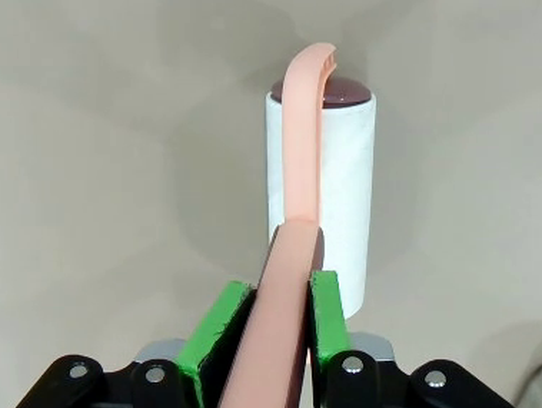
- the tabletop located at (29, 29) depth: 20.5 centimetres
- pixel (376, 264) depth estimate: 27.0 centimetres
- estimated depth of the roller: 19.3 centimetres
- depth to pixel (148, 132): 23.0 centimetres
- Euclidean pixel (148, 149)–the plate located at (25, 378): no plate in view
